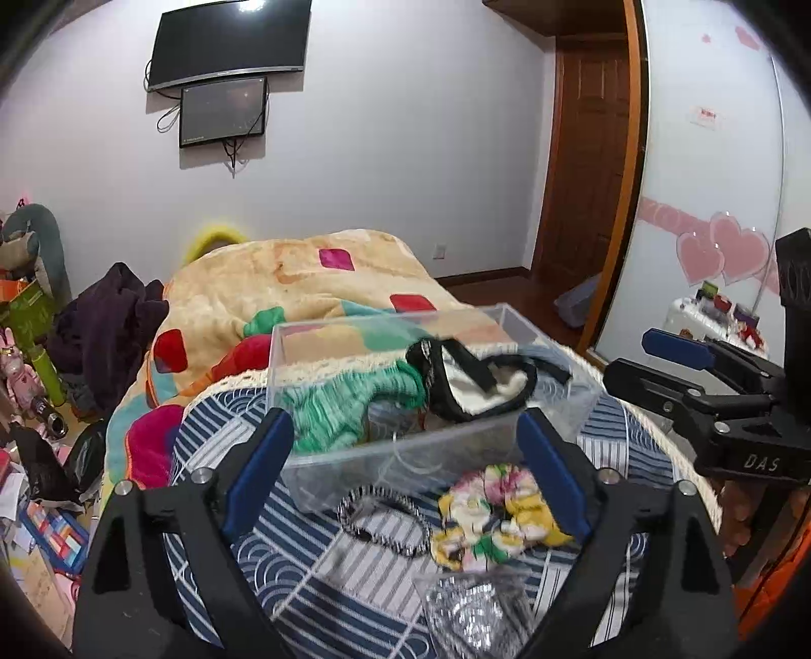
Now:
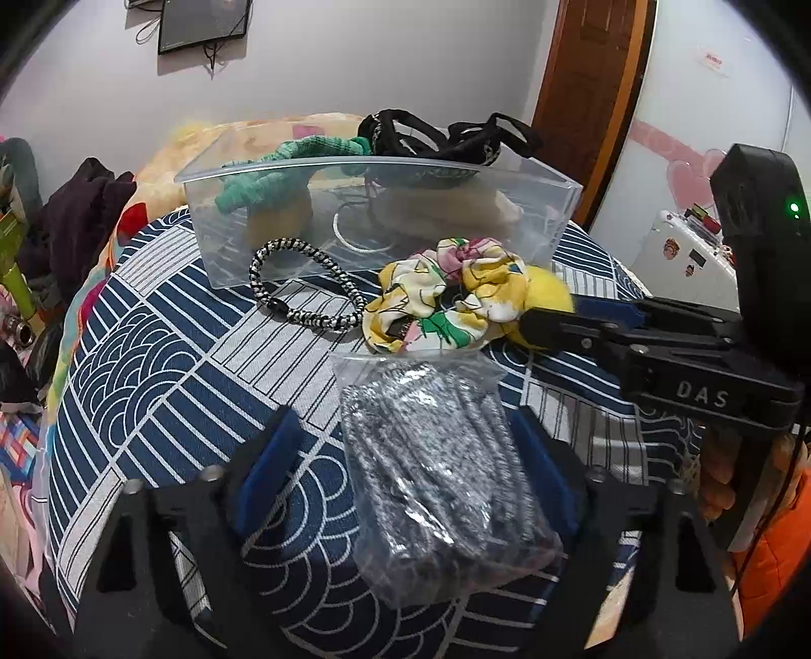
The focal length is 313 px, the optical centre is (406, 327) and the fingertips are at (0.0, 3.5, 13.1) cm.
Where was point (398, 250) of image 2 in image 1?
[448, 466]
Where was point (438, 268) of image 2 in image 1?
[485, 500]
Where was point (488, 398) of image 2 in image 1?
[518, 600]
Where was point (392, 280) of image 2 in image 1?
[450, 511]
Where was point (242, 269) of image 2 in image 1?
[320, 490]
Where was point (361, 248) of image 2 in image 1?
[418, 467]
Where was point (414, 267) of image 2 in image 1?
[467, 501]
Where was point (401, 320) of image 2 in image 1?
[459, 550]
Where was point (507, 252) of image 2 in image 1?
[538, 486]
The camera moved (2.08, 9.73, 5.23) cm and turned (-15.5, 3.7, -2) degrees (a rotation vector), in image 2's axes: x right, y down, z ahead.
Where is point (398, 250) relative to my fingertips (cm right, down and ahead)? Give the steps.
Same point in image 1: (448, 466)
Lens distortion: too large to triangulate
Depth ≈ 18.6 cm
Right of the camera = (x - centre x) · depth / focal length = (398 - 406) · 18.6 / 313 = -0.5 cm
Down from the camera = (y - centre y) · depth / focal length = (250 - 327) · 18.6 / 313 = -4.6 cm
From the fingertips = (right, down, depth) - fingertips = (-0.5, -4.6, 18.6) - (0.0, 3.5, 13.1) = (-0.5, -8.1, 5.5) cm
Would closing now pinch that exact spot? no
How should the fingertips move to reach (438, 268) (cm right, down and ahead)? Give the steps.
Same point in image 1: (485, 500)
Lens distortion: too large to triangulate
Depth ≈ 16.3 cm
Right of the camera = (x - centre x) · depth / focal length = (438 - 406) · 16.3 / 313 = 1.7 cm
Down from the camera = (y - centre y) · depth / focal length = (268 - 327) · 16.3 / 313 = -3.1 cm
From the fingertips = (right, down, depth) - fingertips = (1.7, -3.1, 16.3) - (0.0, 3.5, 13.1) = (1.7, -6.6, 3.2) cm
Would closing now pinch that exact spot? no
